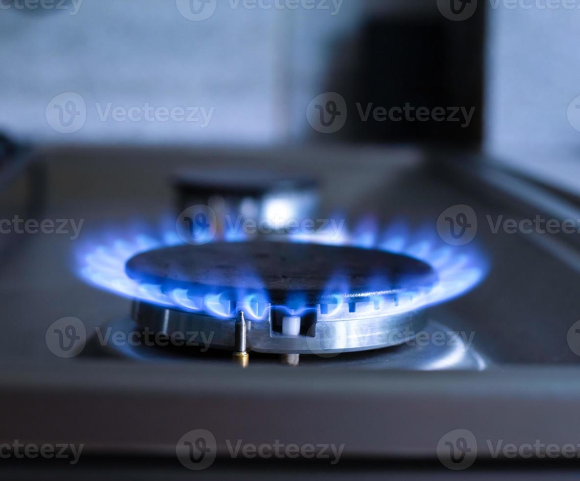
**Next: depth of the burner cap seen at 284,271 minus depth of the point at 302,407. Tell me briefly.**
The burner cap seen at 284,271 sits 2.4 inches further back.

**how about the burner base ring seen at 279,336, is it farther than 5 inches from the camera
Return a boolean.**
true

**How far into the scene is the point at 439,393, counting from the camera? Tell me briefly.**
8.4 inches from the camera.

